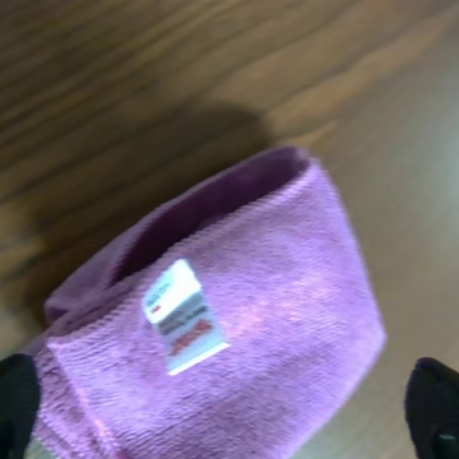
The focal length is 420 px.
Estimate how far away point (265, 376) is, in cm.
16.7
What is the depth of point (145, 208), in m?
0.190
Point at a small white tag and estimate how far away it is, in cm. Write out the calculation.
Pixel: (177, 310)
Edges: (160, 276), (199, 361)
Span in pixels = sqrt((199 - 160)**2 + (361 - 276)**2) = 94 px
Real span ~ 3.0 cm
Depth = focal length * real span / span in pixels = 420 * 3.0 / 94 = 13.4 cm
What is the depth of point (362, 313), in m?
0.173
